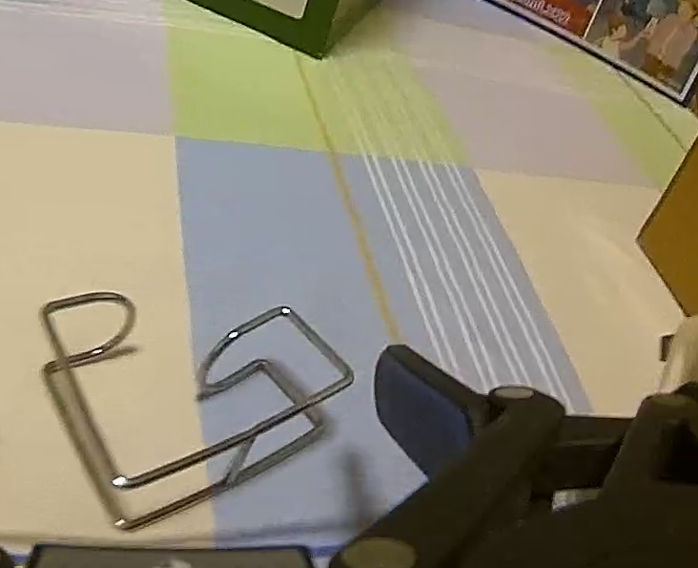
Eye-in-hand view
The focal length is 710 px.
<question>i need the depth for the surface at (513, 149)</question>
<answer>14.8in, roughly.</answer>
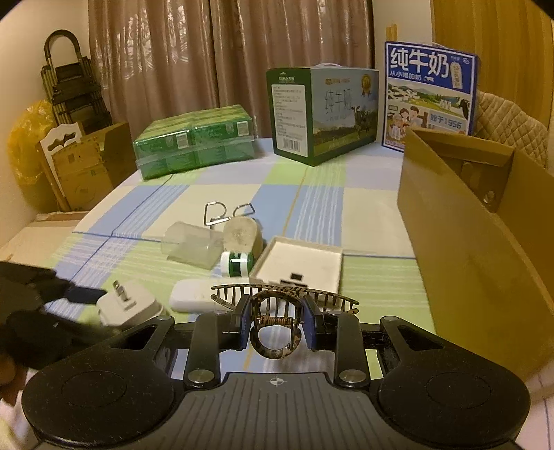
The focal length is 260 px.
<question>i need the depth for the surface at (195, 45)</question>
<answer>46.3in, roughly.</answer>
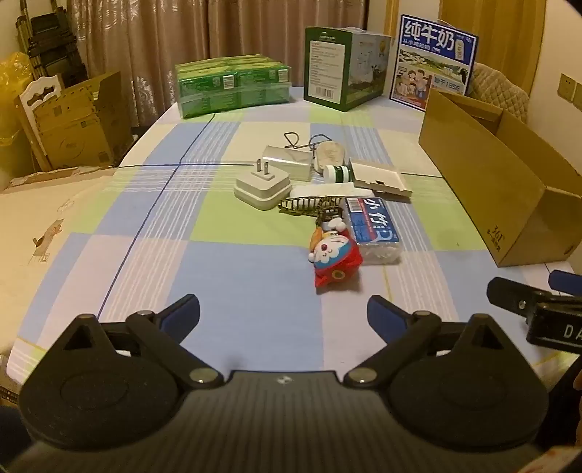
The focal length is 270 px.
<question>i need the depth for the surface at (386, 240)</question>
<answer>10.5in, roughly.</answer>
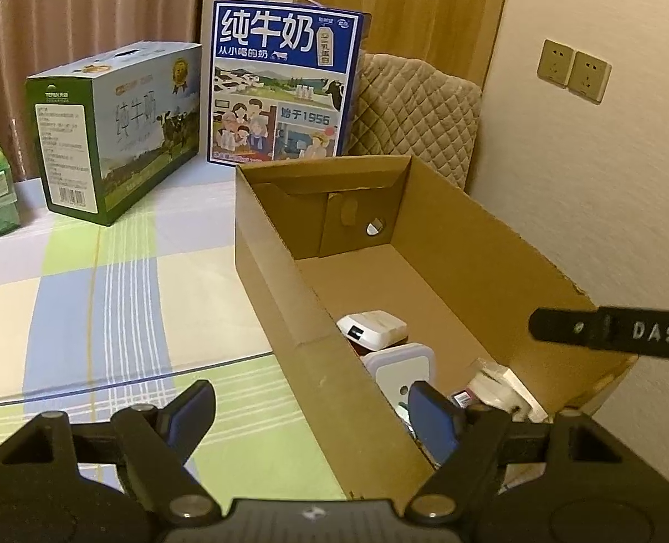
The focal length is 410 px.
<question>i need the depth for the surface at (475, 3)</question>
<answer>29.0in, roughly.</answer>
